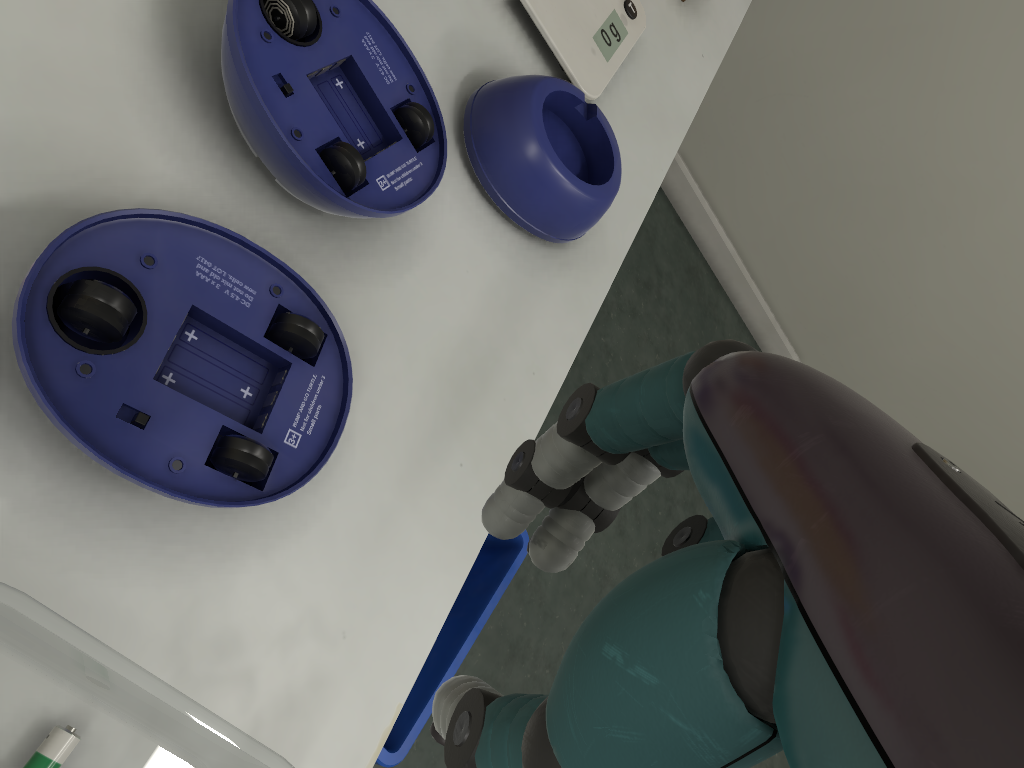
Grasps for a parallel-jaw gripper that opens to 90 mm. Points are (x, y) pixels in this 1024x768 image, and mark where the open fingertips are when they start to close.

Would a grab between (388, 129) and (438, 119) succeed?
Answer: Yes

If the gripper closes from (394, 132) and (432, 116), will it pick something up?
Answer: Yes

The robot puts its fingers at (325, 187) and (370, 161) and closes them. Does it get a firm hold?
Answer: Yes

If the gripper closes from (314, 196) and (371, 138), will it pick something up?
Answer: Yes

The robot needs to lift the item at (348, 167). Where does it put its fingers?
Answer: [[322, 179], [365, 154]]

